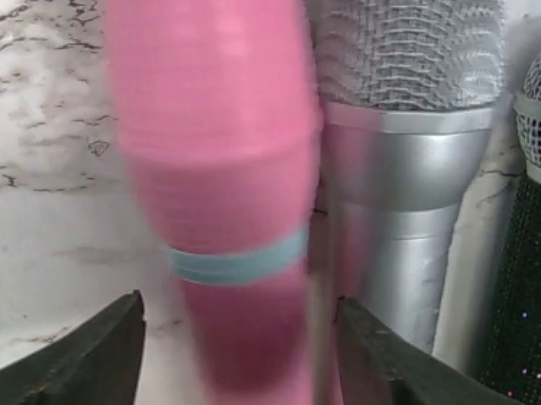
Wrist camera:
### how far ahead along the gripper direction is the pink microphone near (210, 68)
0.012 m.

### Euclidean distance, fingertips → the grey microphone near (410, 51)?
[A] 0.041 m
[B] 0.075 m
B

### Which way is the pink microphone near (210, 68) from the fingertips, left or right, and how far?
Left by 0.004 m.

